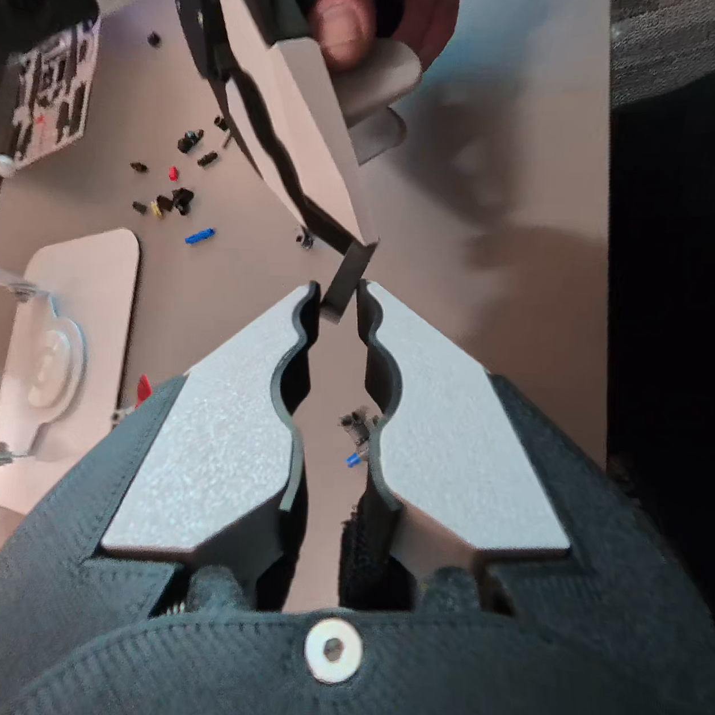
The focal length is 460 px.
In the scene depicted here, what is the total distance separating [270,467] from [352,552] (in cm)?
16.3

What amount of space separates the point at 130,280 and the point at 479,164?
25.8 cm

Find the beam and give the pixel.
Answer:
(346, 275)

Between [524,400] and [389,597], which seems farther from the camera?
[389,597]

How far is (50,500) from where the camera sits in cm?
6.9

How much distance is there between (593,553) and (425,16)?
19.0cm

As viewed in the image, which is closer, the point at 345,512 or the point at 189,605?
the point at 189,605

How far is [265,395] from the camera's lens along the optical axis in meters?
0.089

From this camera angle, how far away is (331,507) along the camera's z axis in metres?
0.231

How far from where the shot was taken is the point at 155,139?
0.350m

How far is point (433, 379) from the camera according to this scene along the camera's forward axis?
9.5 cm

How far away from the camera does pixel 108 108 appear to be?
0.392 meters

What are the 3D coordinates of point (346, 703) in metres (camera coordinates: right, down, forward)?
(-0.001, 0.034, 0.047)

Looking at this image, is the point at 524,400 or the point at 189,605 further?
the point at 524,400

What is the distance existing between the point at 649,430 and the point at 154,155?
371mm

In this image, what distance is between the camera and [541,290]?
198 millimetres

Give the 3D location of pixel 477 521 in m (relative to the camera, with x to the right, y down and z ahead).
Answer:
(0.017, 0.024, 0.069)

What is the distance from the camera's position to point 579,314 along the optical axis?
0.621 ft

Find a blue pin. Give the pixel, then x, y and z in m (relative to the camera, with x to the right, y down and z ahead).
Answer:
[200,237], at (-0.107, -0.081, 0.301)
